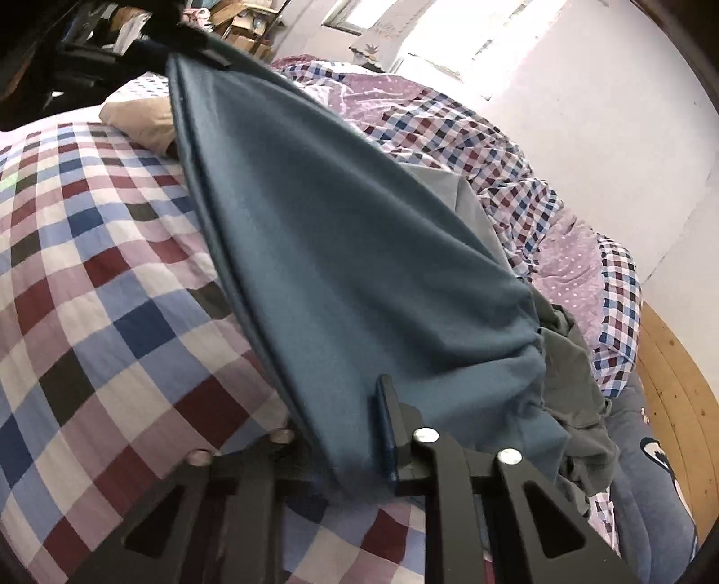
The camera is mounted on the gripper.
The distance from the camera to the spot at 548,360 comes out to 24.5 cm.
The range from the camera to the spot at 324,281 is 11.3 cm.
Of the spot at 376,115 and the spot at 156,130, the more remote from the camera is the spot at 376,115.
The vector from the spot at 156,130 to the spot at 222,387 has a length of 28.4 cm.
